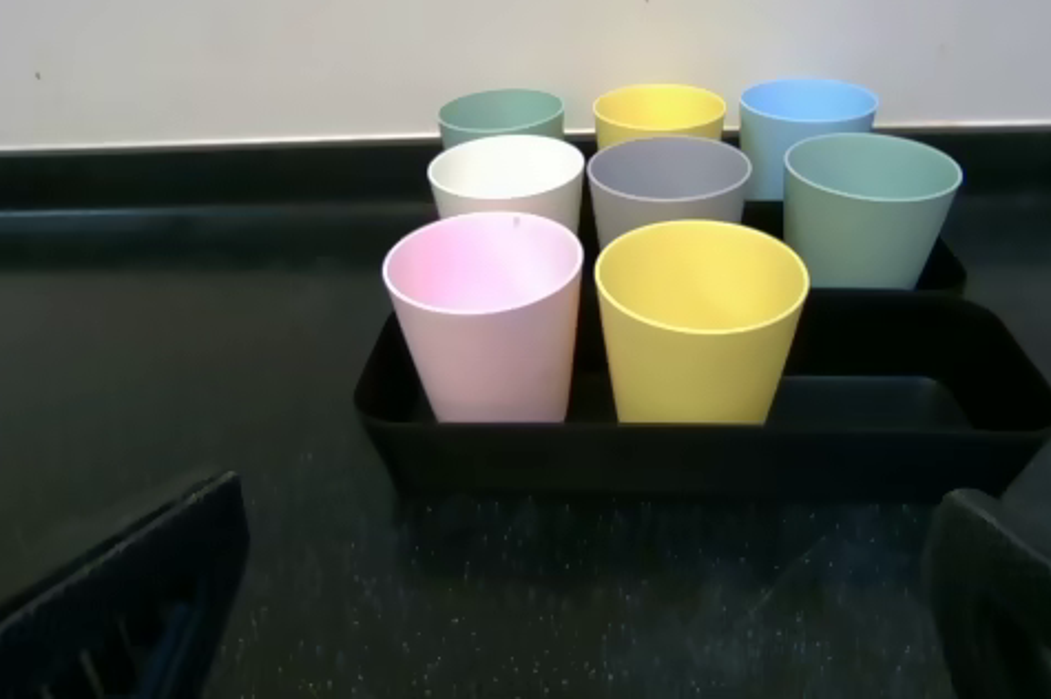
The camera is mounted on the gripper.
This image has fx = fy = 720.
In the photo, the black tray @ (945,408) appears, relative to the pink cup @ (483,270), more to the right.
The position of the yellow cup @ (704,282), relative to the pink cup @ (483,270) in the camera's left/right, up/down and forward/back directions, is 9.2 centimetres to the right, 0.5 centimetres down and 0.9 centimetres back.
The pink cup @ (483,270) is the target; the vertical direction the black tray @ (945,408) needs to travel in the image is up.
